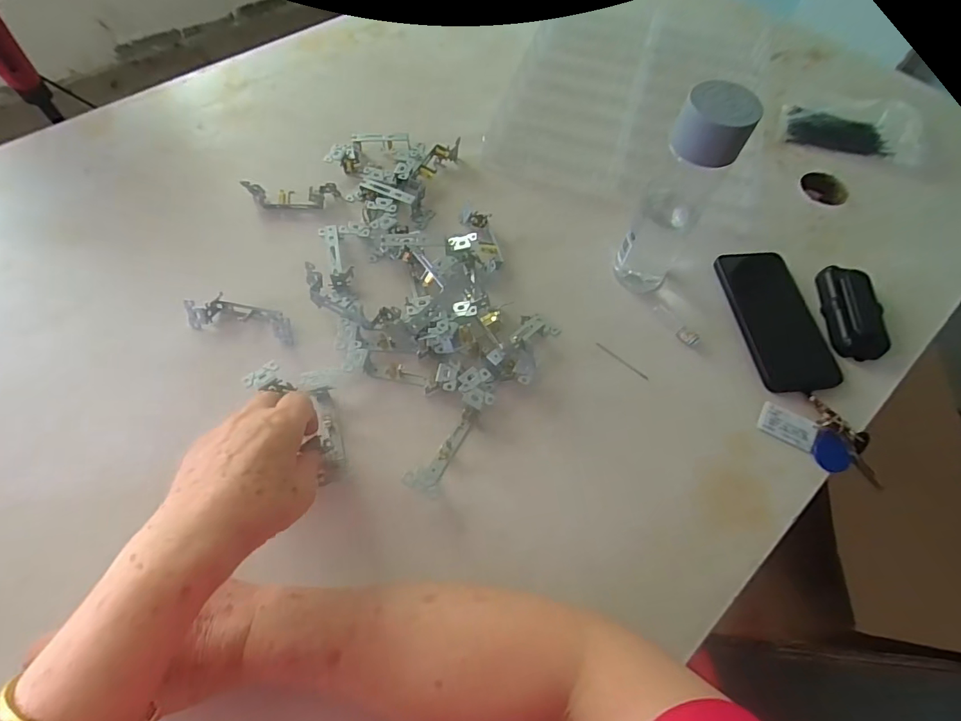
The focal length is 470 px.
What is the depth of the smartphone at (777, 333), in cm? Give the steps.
Edge pixels: (738, 254), (809, 395)
Physical span parallel to the image plane: about 16.3 cm
Apparent span = sqrt((809 - 738)^2 + (395 - 254)^2) = 158 px
Depth = focal length * physical span / apparent span = 470 * 16.3 / 158 = 48.5 cm
